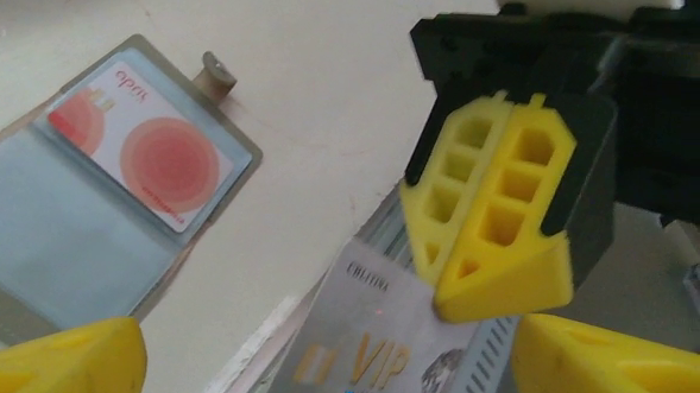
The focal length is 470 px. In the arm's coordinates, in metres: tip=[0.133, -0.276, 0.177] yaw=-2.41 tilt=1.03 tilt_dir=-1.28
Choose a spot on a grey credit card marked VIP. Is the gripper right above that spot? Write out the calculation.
Grey credit card marked VIP: pixel (385, 368)
Going straight down, the gripper lands at: (310, 341)
Error right in the image ≈ 0.031 m
Error up in the image ≈ -0.005 m
Image right, in the arm's axes = (cos(yaw), sin(yaw)) = (cos(-2.41), sin(-2.41)) = (-0.744, -0.668)
Image up, in the arm's axes = (-sin(yaw), cos(yaw)) = (0.668, -0.744)
Move = error right × image right + error up × image up = 0.031 × (-0.744, -0.668) + (-0.005) × (0.668, -0.744) = (-0.026, -0.017) m
Target = tip + move = (0.133, -0.276) + (-0.026, -0.017) = (0.107, -0.293) m
Length of the move = √((-0.026)² + (-0.017)²) = 0.031 m
Lined up (within 0.02 m)? 0.031 ≥ 0.02, so no
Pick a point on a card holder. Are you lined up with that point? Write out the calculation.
Card holder: pixel (58, 226)
Going straight down, the gripper lands at: (310, 341)
Error right in the image ≈ -0.041 m
Error up in the image ≈ 0.058 m
Image right, in the arm's axes = (cos(yaw), sin(yaw)) = (cos(-2.41), sin(-2.41)) = (-0.744, -0.668)
Image up, in the arm's axes = (-sin(yaw), cos(yaw)) = (0.668, -0.744)
Move = error right × image right + error up × image up = -0.041 × (-0.744, -0.668) + 0.058 × (0.668, -0.744) = (0.069, -0.016) m
Target = tip + move = (0.133, -0.276) + (0.069, -0.016) = (0.202, -0.292) m
Length of the move = √(0.069² + (-0.016)²) = 0.071 m
Lined up (within 0.02 m)? 0.071 ≥ 0.02, so no
